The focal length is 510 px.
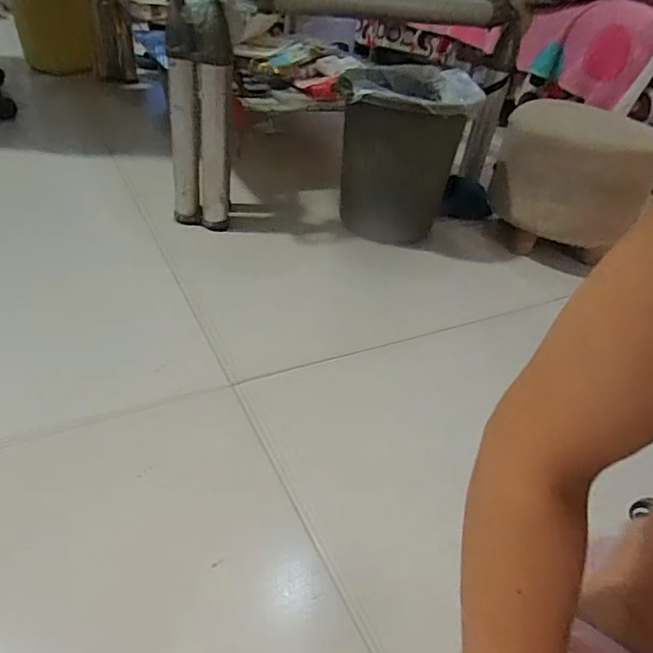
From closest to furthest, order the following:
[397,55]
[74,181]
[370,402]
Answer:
[370,402] < [74,181] < [397,55]

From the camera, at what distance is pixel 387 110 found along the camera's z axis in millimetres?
883

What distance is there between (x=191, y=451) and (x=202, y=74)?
0.62 metres

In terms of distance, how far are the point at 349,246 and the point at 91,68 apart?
1.50m

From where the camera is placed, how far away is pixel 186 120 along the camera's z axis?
2.922 feet

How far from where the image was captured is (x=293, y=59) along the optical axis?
4.447 feet

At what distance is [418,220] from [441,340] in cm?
41.6

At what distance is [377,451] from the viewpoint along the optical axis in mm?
641

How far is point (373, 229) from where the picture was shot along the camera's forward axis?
1.08 meters

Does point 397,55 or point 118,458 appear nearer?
point 118,458

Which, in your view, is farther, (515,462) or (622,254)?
(622,254)

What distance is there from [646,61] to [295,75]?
910mm

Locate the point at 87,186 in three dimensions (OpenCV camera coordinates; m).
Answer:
(-0.591, -0.347, 1.270)

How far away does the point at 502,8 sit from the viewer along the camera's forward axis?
1.06 metres

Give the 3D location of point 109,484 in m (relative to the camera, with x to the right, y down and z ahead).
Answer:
(-0.232, 0.169, 0.551)

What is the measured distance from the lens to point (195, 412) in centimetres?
61.9

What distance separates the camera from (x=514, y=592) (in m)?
0.27

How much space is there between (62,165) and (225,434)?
3.146 feet

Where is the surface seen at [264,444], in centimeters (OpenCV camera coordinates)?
(-7.5, 14.1, 61.7)

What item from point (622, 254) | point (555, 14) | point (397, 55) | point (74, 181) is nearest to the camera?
point (622, 254)

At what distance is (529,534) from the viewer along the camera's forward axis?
270 mm

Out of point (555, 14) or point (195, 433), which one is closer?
point (195, 433)

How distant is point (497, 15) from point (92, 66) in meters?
1.49
